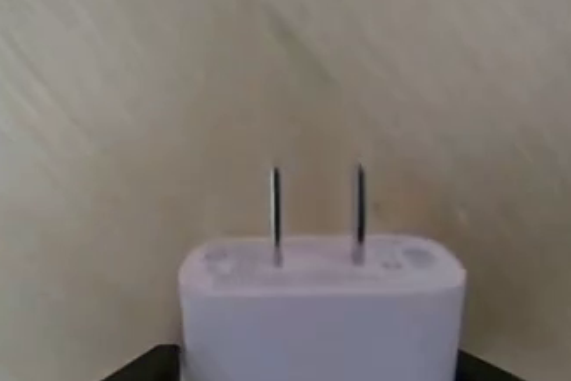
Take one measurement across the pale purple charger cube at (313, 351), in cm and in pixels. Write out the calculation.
Physical size ≈ 4.1 cm
Edges: (184, 351), (456, 351)
Size in the image = 456 − 184 = 272 px
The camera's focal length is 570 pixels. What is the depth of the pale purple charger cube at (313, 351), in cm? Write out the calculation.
Distance from the camera = focal length × physical size / size in the image = 570 × 4.1 / 272 = 8.6 cm
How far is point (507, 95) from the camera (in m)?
0.09
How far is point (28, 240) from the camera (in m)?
0.10
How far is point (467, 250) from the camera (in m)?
0.10
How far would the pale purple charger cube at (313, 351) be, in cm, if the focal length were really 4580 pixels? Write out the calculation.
Distance from the camera = focal length × physical size / size in the image = 4580 × 4.1 / 272 = 69.0 cm
